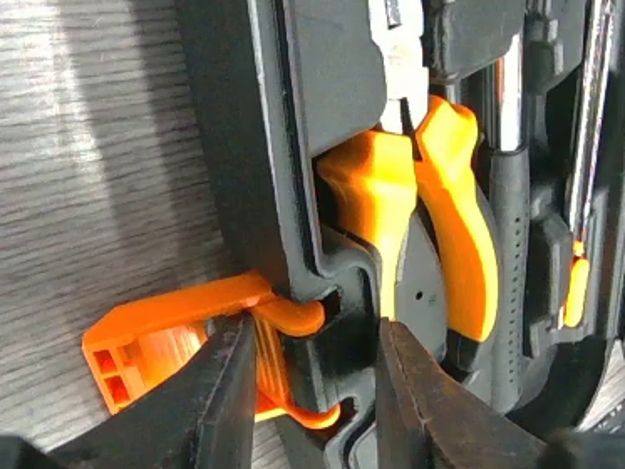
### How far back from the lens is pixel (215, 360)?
0.112 metres

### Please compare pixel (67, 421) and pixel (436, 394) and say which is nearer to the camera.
pixel (436, 394)

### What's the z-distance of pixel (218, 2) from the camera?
0.109 metres

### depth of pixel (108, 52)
0.125 metres

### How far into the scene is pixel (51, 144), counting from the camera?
0.123 metres

